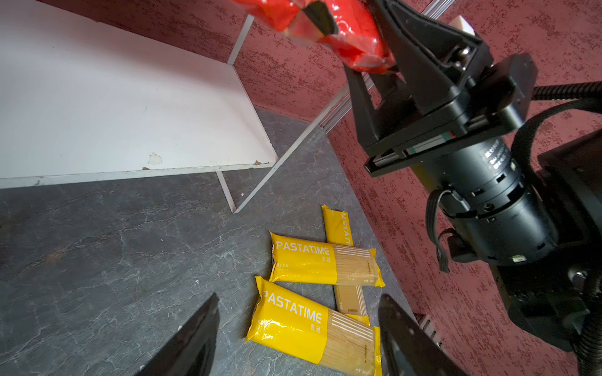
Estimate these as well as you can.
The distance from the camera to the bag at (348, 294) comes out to 47.4cm.
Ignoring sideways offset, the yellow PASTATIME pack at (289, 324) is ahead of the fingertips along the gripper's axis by 15.7cm.
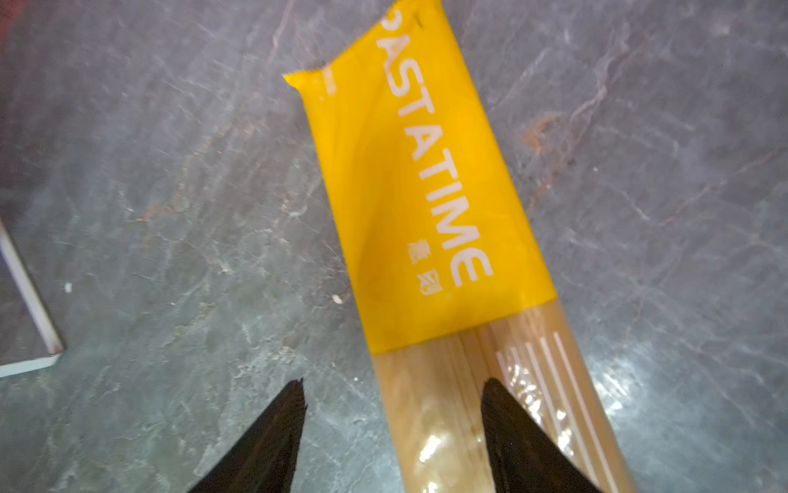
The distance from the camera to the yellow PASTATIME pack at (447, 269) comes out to 11.1cm.
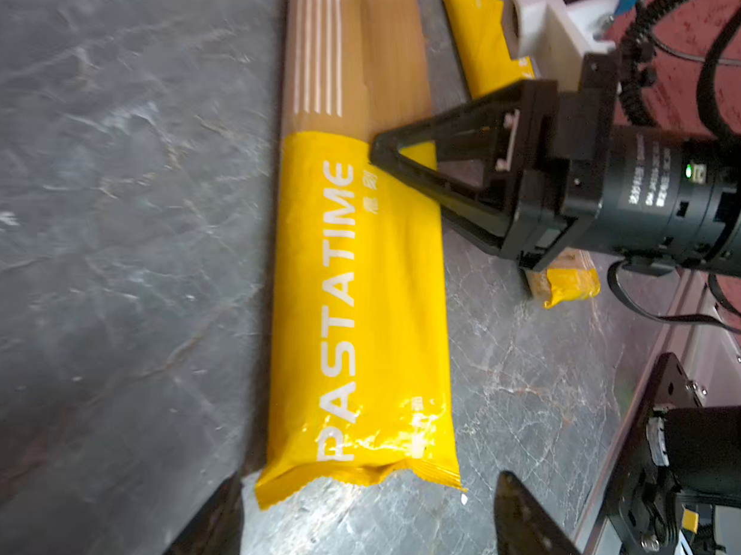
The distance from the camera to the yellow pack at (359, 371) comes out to 17.2cm.
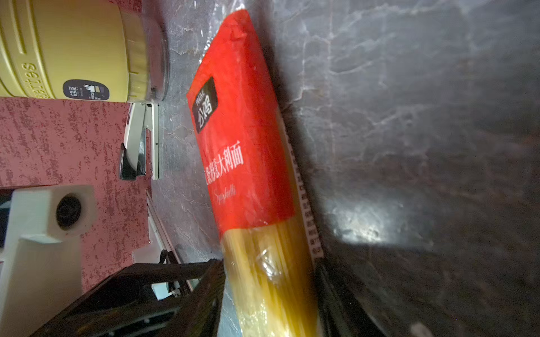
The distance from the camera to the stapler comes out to 31.4cm.
